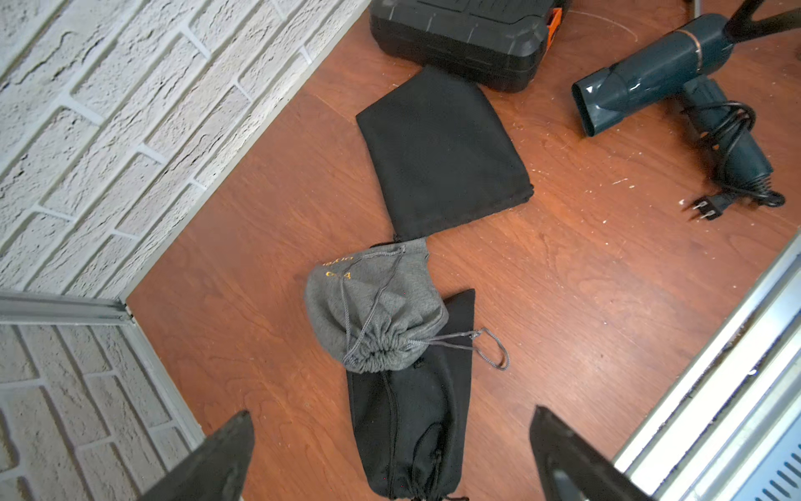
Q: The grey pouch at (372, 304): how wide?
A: I'd say 0.140 m.
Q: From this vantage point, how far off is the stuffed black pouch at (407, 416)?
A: Somewhere near 0.306 m.
